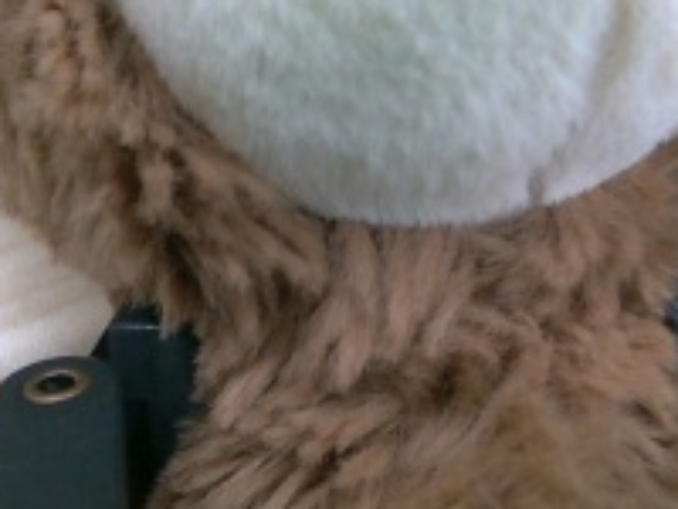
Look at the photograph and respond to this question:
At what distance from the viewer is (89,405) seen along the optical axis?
0.231 ft

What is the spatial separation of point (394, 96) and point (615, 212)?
0.031 m

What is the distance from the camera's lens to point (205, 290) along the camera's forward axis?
82 millimetres

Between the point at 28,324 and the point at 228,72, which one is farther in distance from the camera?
the point at 28,324

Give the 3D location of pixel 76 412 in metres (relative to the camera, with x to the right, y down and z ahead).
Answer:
(-0.025, 0.015, 0.070)

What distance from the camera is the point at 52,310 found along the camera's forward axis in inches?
5.75

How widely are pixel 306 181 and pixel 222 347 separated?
21 mm

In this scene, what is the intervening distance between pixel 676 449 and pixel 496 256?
27 mm

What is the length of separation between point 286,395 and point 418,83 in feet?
0.119

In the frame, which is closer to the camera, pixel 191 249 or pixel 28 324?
pixel 191 249

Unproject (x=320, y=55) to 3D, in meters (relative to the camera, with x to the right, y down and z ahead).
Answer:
(-0.002, -0.019, 0.070)

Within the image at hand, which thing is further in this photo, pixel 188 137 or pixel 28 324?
pixel 28 324

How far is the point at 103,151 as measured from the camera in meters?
0.078

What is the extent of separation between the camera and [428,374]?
81 mm

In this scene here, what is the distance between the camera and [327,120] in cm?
7.4

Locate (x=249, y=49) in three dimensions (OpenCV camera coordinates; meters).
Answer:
(-0.009, -0.020, 0.072)

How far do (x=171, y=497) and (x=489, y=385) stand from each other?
36mm

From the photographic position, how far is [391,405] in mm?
80

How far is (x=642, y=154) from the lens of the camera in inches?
3.28

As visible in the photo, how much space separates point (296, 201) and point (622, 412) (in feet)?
0.135

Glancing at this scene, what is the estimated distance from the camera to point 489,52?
70 millimetres
